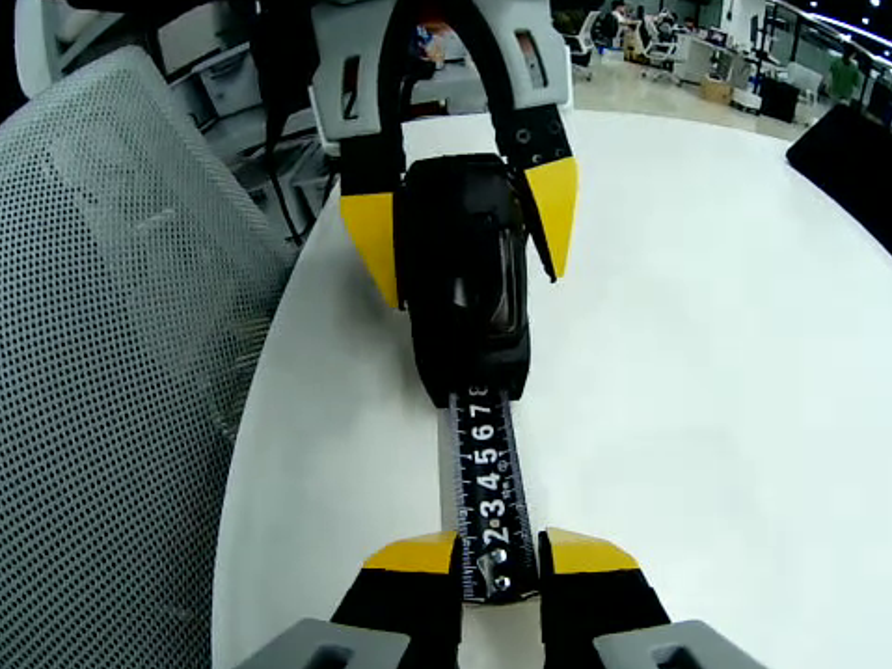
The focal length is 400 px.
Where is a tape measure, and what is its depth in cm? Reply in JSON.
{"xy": [488, 487], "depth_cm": 12.6}
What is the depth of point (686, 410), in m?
0.16
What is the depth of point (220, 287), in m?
0.20
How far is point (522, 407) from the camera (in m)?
0.17
